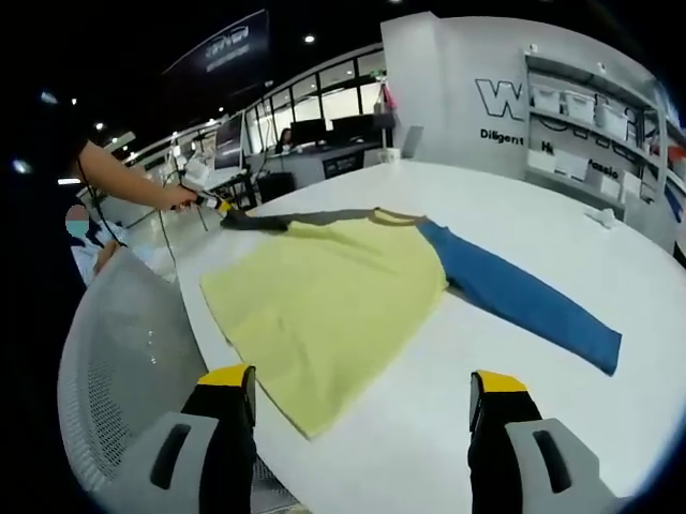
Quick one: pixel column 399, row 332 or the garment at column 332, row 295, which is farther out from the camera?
That's the garment at column 332, row 295.

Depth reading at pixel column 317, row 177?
It's roughly 229.5 cm from the lens.

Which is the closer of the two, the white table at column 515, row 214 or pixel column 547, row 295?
It's pixel column 547, row 295.

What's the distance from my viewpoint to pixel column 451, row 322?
Around 24.3 cm.

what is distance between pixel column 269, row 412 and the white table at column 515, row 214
Somewhere around 64.3 cm.

